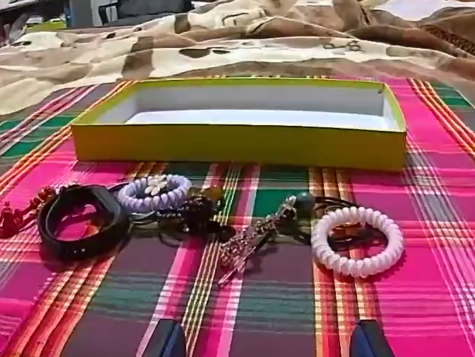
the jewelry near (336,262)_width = 5 cm.
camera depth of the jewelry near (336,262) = 22 cm.
